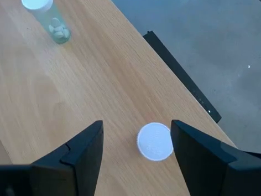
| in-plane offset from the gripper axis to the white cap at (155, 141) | right 0.012 m, down 0.018 m |
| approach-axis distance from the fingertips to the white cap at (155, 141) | 0.010 m |
